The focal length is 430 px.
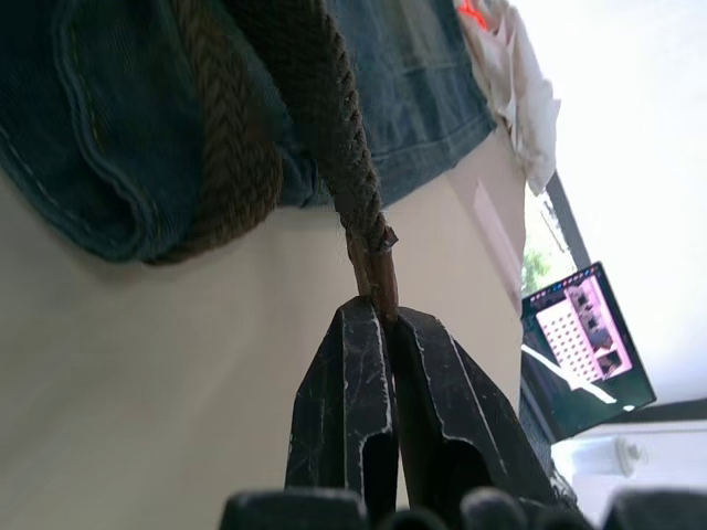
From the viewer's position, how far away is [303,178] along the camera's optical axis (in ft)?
0.533

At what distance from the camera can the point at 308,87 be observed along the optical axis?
0.282 feet

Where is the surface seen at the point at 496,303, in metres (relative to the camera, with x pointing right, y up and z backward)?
(0.121, -0.032, -0.372)

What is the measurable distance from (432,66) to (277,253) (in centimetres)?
27.4

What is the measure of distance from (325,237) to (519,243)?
36.6 centimetres

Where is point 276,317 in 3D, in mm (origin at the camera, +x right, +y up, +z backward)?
(-28, -18, -153)

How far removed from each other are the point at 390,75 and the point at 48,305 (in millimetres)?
244

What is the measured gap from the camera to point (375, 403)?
0.062 metres

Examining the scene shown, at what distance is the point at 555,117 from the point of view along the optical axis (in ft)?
1.978

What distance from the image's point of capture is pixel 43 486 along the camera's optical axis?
8.8 cm

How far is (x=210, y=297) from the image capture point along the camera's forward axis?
13.2cm

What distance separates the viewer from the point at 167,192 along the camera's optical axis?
0.364ft

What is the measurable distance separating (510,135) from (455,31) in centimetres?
18.9

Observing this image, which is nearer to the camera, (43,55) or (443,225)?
(43,55)

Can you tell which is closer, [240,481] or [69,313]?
[69,313]

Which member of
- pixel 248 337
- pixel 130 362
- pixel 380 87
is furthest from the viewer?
pixel 380 87

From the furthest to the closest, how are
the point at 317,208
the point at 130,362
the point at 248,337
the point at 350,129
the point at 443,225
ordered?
the point at 443,225, the point at 317,208, the point at 248,337, the point at 130,362, the point at 350,129

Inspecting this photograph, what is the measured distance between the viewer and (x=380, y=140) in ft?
0.799

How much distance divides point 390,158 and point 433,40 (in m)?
0.202

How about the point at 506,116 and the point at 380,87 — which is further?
the point at 506,116

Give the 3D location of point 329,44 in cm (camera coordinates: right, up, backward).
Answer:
(-0.5, 4.2, -8.1)

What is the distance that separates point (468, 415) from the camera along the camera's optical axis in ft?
0.205

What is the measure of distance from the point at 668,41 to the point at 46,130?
903mm
